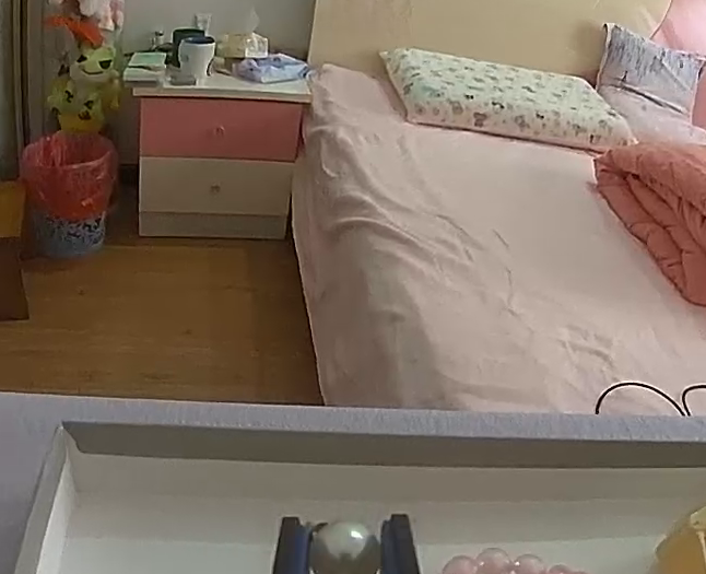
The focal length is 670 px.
**Question:** i need the depth for pixel 330,128
**Answer:** Close to 159 cm.

**Question:** how far away is pixel 155,49 from the camera in this shot
**Answer:** Estimated at 185 cm.

**Question:** At what distance from the camera does pixel 361,552 appear?
**Answer:** 12 cm.

**Question:** Depth reading at pixel 502,370?
**Answer:** Somewhere near 86 cm.

**Question:** Which is nearer to us in this shot, pixel 234,468 or pixel 338,294?
**Answer:** The closer one is pixel 234,468.

**Question:** What is the distance between the camera and pixel 597,546?
**Answer:** Looks like 24 cm.

**Question:** What is the distance between pixel 155,49 and pixel 234,468, measured point to point?
**Answer:** My estimate is 188 cm.

**Question:** how far pixel 502,370 from pixel 361,552
**Answer:** roughly 76 cm

